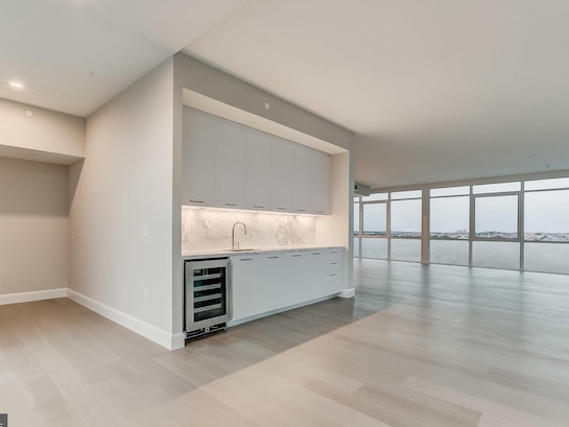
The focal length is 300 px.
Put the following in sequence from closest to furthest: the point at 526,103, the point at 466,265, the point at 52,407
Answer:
the point at 52,407
the point at 526,103
the point at 466,265

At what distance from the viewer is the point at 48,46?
2.75 meters

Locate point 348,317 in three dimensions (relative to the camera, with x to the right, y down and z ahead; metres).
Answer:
(0.85, 1.41, 4.14)

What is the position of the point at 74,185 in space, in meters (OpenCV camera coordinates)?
(-3.45, -0.46, 4.83)

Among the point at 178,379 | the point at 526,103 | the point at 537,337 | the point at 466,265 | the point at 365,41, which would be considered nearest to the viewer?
the point at 178,379

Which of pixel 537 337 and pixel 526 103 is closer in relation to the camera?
pixel 537 337

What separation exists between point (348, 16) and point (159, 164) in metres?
2.20

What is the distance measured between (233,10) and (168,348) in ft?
9.94

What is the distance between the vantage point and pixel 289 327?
12.1 ft

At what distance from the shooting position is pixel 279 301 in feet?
13.6

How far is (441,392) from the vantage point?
2.30 m

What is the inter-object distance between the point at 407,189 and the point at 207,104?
9809mm

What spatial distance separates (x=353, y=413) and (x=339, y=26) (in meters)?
2.94

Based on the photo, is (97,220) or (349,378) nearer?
(349,378)

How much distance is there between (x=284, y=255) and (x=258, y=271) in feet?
1.74

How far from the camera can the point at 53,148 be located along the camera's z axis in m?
4.25

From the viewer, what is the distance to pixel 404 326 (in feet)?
12.6

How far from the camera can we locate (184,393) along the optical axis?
213cm

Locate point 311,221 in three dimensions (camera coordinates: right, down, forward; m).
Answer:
(0.50, 0.16, 5.74)

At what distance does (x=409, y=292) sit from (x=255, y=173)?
3819 mm

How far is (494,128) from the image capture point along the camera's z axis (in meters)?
5.36

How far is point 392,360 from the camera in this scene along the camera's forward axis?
281 cm
